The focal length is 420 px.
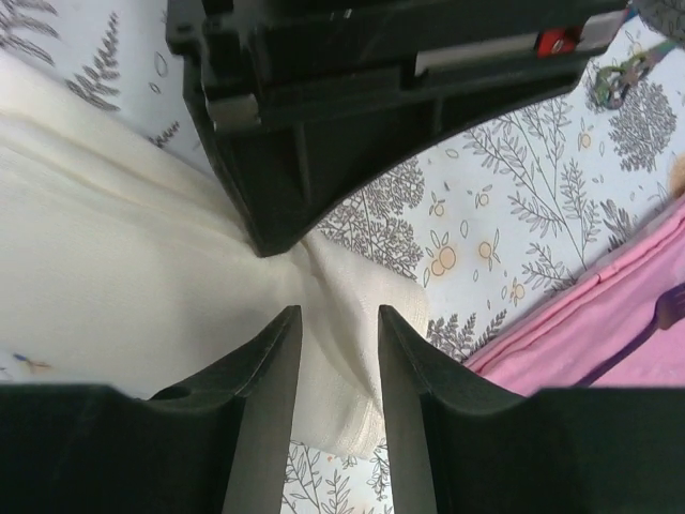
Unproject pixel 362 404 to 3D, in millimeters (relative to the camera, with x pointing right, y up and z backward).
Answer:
(9, -66, -195)

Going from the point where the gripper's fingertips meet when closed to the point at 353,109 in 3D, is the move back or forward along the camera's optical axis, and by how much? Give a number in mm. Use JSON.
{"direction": "back", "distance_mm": 53}

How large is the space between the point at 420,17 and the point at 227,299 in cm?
12.6

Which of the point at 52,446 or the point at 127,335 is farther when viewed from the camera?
the point at 127,335

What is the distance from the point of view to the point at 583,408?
0.109ft

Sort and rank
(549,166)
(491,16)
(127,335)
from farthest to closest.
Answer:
(549,166), (127,335), (491,16)

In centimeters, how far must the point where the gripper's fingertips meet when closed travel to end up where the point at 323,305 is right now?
3.6

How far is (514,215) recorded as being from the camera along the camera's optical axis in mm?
229

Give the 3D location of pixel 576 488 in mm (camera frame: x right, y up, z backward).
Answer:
(17, -16, -30)

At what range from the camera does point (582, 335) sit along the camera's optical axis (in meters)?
0.23

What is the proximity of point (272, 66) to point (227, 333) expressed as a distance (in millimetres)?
119

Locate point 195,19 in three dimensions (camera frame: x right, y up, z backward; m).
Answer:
(-0.031, 0.050, -0.087)

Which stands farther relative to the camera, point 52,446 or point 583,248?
point 583,248

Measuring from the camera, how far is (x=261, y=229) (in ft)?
0.49

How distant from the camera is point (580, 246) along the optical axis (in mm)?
249

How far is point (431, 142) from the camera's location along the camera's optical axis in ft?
0.40

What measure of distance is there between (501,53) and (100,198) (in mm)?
134

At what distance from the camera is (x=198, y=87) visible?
0.09 metres

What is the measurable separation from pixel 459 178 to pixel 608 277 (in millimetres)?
110

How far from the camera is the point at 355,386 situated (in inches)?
7.65

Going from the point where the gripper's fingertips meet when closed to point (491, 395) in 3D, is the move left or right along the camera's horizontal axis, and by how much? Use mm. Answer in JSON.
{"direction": "right", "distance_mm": 27}

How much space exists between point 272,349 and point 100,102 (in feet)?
0.40

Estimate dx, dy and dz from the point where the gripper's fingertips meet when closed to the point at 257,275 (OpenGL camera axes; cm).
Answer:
(-3.4, 1.3, -2.4)

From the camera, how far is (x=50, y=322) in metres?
0.15

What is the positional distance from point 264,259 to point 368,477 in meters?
0.12

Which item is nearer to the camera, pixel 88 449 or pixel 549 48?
pixel 88 449

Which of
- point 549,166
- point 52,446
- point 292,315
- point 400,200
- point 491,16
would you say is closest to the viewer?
point 52,446
